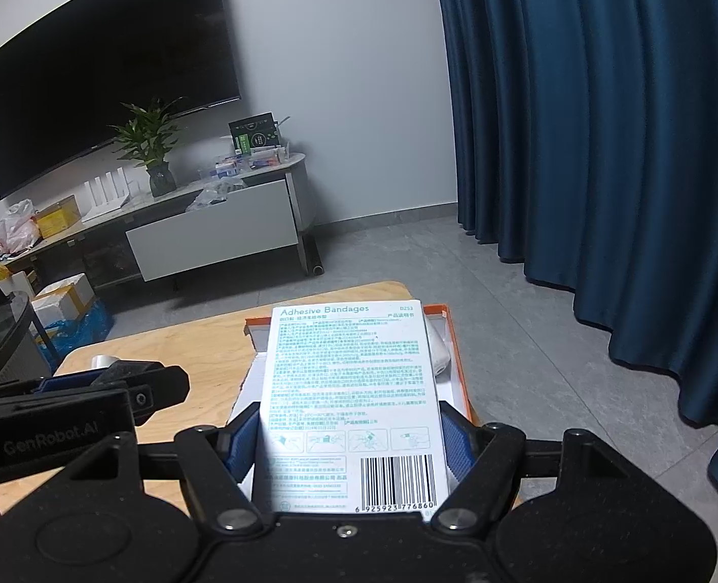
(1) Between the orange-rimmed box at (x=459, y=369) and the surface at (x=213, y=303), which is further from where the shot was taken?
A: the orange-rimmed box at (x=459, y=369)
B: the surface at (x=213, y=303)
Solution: B
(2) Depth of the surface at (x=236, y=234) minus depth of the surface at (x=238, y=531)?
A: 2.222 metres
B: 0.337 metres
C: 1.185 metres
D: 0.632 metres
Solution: C
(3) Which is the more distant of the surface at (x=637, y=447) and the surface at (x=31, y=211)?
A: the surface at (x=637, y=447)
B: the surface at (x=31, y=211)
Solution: B
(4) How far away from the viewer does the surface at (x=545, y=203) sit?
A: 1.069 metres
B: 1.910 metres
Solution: A
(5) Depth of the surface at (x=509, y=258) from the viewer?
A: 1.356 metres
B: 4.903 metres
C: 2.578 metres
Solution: A
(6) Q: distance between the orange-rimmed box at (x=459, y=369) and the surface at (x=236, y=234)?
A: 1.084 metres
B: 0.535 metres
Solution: A
